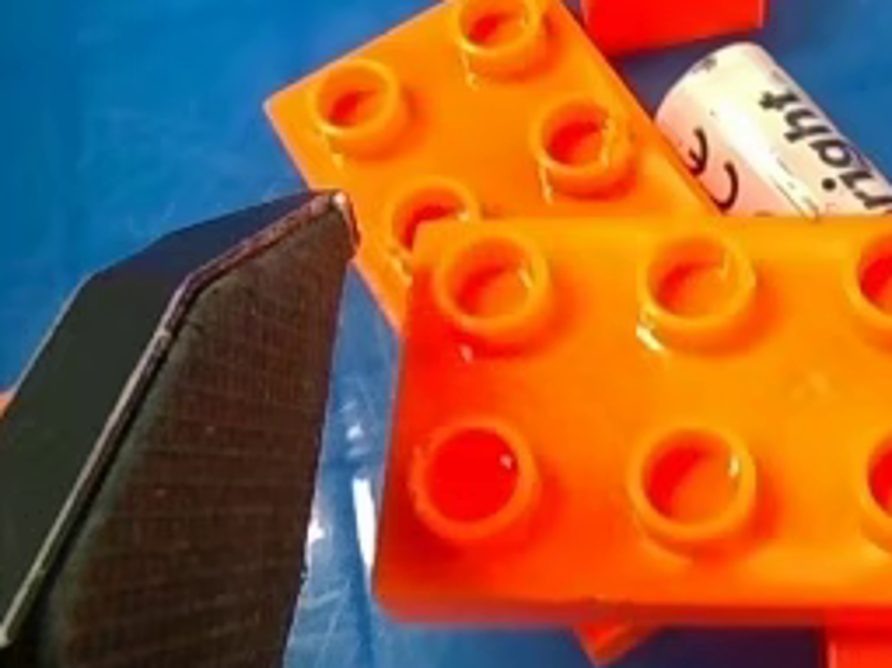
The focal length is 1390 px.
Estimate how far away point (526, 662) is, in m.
0.118
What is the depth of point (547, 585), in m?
0.094
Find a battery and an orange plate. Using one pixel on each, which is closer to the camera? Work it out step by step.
Battery: pixel (750, 131), depth ≈ 12.9 cm
Orange plate: pixel (711, 417), depth ≈ 9.9 cm
Comparison: 9.9 < 12.9
Closer: orange plate
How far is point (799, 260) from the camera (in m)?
0.104
